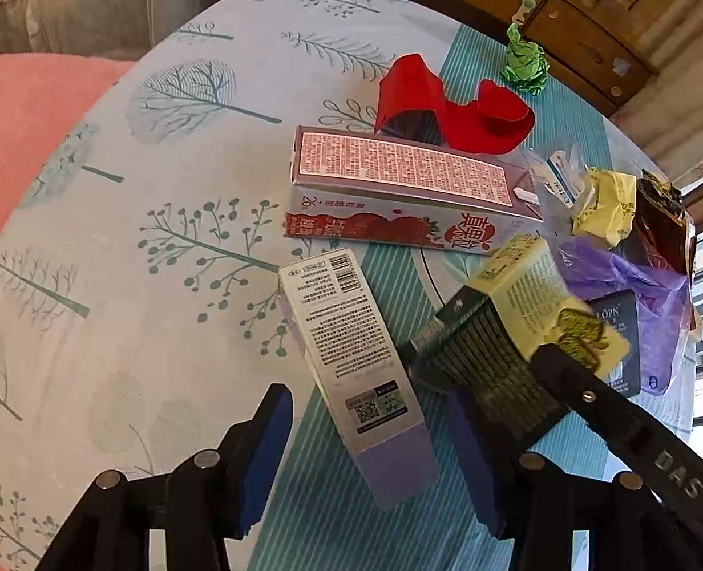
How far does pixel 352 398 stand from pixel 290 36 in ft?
0.99

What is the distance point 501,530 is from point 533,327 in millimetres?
114

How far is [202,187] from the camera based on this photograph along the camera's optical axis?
19.1 centimetres

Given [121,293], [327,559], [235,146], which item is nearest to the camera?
[327,559]

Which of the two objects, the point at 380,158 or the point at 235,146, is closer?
the point at 380,158

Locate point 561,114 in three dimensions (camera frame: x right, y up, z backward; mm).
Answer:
(236, 199, -315)

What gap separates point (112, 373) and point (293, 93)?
0.22m

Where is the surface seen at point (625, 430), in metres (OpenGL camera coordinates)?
(0.094, -0.049, -0.086)

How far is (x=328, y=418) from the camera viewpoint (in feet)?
0.54

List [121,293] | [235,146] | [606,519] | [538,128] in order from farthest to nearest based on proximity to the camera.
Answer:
[538,128], [235,146], [121,293], [606,519]

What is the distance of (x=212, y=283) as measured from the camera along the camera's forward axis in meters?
0.17

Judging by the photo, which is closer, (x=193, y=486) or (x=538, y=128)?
(x=193, y=486)

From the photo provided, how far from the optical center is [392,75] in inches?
8.85

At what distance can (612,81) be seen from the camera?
0.60 meters

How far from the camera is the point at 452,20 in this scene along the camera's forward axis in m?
0.33

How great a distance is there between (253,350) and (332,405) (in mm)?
56

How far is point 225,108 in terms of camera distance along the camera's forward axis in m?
0.21

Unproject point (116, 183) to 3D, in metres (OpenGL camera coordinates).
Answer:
(-0.149, 0.066, -0.179)

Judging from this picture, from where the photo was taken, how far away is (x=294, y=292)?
14.8 cm

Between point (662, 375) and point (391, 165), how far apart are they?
0.808 ft

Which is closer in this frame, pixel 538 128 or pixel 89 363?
pixel 89 363

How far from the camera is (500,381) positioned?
15.5 centimetres

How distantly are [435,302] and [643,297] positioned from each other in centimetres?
15.6
